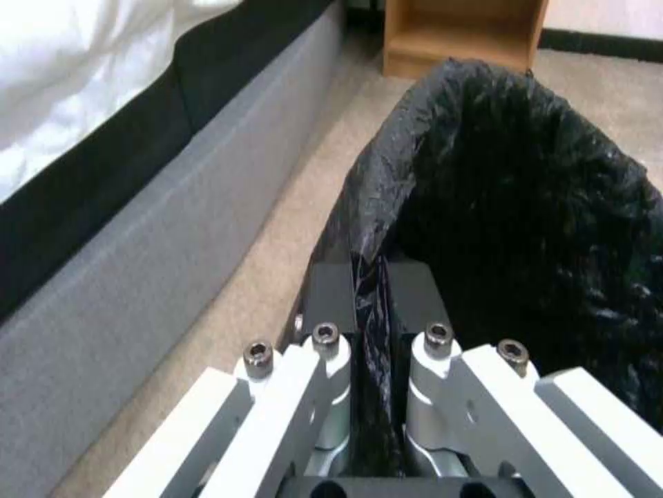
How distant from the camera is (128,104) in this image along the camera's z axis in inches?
14.38

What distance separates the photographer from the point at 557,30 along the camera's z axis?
1.077m

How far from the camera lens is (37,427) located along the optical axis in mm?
357

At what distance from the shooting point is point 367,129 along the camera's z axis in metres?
0.858

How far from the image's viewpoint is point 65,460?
39.8 centimetres

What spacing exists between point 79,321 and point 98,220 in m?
0.086

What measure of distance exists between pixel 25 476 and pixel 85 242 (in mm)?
200

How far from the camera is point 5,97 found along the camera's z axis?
0.784 feet

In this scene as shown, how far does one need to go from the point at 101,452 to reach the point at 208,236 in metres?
0.252

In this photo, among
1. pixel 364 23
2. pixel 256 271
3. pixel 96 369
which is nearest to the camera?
pixel 96 369

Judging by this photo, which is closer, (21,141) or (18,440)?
(21,141)

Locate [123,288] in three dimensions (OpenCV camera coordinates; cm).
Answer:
(-25.5, 3.2, 40.4)

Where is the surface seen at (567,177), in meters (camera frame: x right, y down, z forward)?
(0.130, -0.032, 0.189)

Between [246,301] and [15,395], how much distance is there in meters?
0.288

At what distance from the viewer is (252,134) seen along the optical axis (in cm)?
57.8

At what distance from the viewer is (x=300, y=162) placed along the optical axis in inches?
30.77

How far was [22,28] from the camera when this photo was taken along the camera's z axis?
0.238m

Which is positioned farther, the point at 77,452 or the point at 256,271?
the point at 256,271

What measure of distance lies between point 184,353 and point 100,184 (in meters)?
0.224

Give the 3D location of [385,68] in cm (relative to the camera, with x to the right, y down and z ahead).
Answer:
(15.5, -42.1, 102.8)

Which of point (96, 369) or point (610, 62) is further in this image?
point (610, 62)

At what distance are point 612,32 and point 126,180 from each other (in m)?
1.335

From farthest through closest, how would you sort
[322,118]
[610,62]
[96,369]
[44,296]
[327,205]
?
[610,62]
[322,118]
[327,205]
[96,369]
[44,296]
